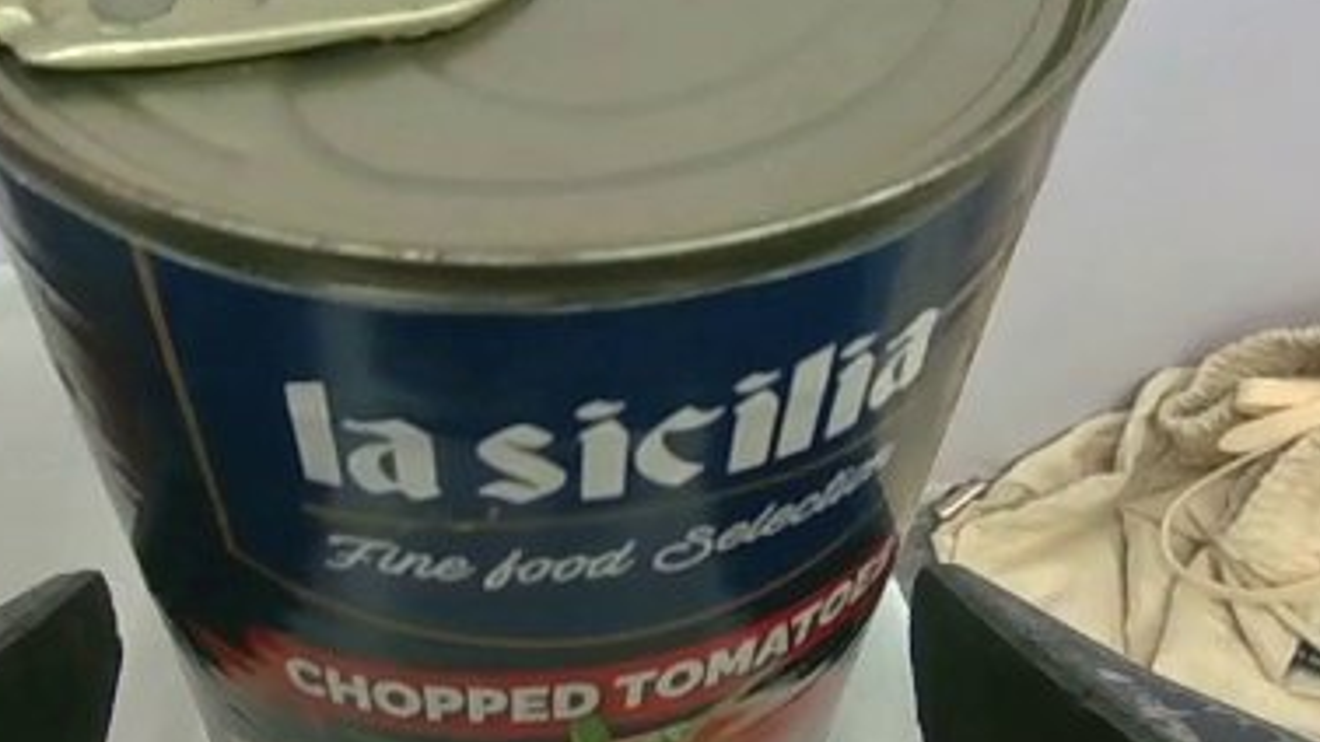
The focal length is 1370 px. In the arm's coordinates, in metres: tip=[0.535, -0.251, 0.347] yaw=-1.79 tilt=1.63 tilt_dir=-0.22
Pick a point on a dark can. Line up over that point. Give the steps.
Dark can: pixel (512, 36)
Spot straight below the gripper: (507, 597)
Error right in the picture ~ -0.005 m
Error up in the picture ~ -0.019 m (measured parallel to the ground, though from here the point appears above the landing spot)
Picture right, in the arm's axes = (cos(yaw), sin(yaw)) = (cos(-1.79), sin(-1.79)) = (-0.217, -0.976)
Picture up, in the arm's axes = (-sin(yaw), cos(yaw)) = (0.976, -0.217)
Move = error right * picture right + error up * picture up = -0.005 * (-0.217, -0.976) + (-0.019) * (0.976, -0.217) = (-0.017, 0.009) m
Target = tip + move = (0.535, -0.251) + (-0.017, 0.009) = (0.518, -0.242) m
Length of the move = sqrt((-0.017)**2 + 0.009**2) = 0.019 m
Lined up already (within 0.02 m)? 0.019 < 0.02, so yes
